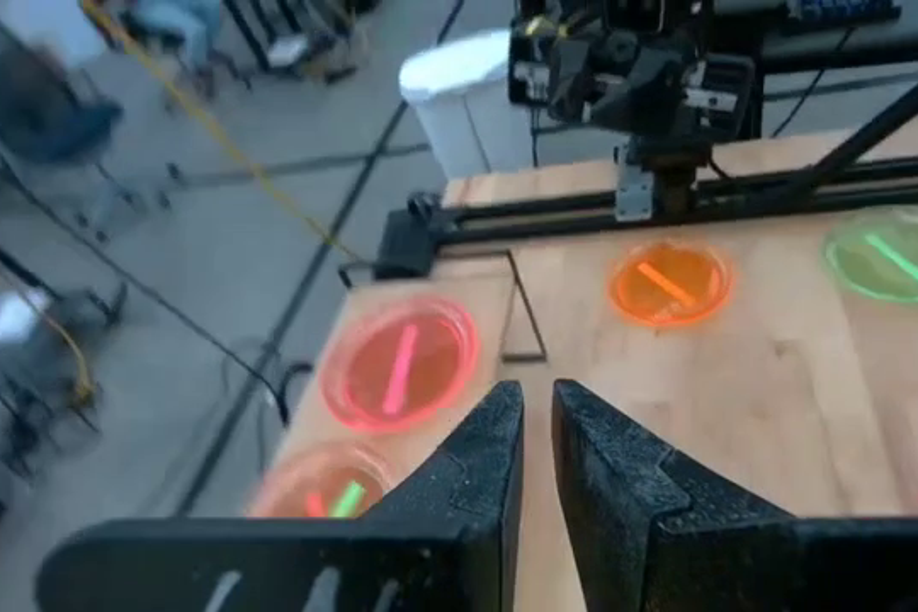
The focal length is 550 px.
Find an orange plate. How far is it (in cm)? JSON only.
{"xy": [670, 283], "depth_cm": 69.8}
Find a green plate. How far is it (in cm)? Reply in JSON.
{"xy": [901, 255], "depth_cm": 62.8}
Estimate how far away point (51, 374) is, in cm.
246.7
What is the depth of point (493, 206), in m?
0.88
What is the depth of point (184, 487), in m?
1.87
